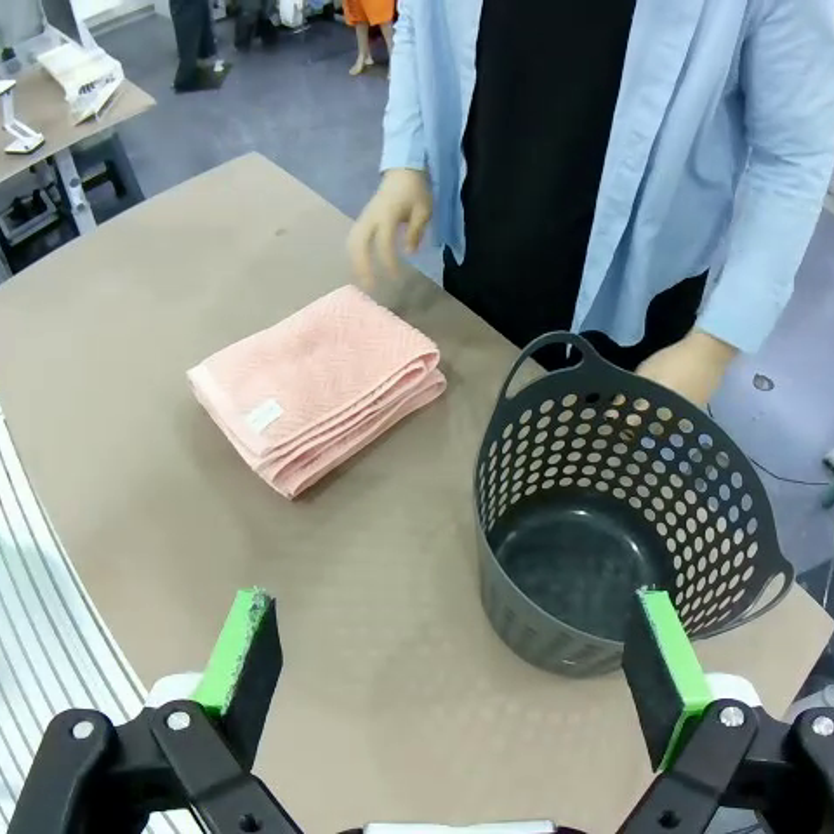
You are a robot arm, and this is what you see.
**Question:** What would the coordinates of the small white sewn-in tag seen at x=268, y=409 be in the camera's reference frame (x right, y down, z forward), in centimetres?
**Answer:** [-18.2, -2.0, 65.5]

